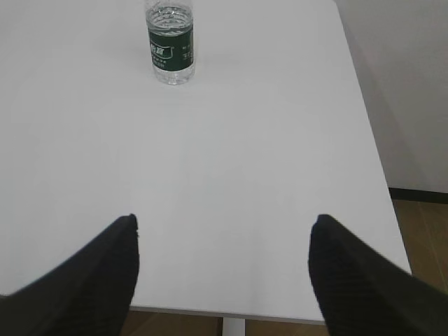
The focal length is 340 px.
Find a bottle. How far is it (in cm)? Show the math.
Pixel: (169, 43)
Opposite edges: (149, 43), (193, 41)
Span in the image = sqrt((193 - 149)**2 + (43 - 41)**2) = 44 px
True span ~ 5.6 cm
Distance from the camera = focal length * true span / span in the image = 340 * 5.6 / 44 = 43.3 cm
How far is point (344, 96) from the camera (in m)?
0.504
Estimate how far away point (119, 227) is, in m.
0.104
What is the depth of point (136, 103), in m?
0.461
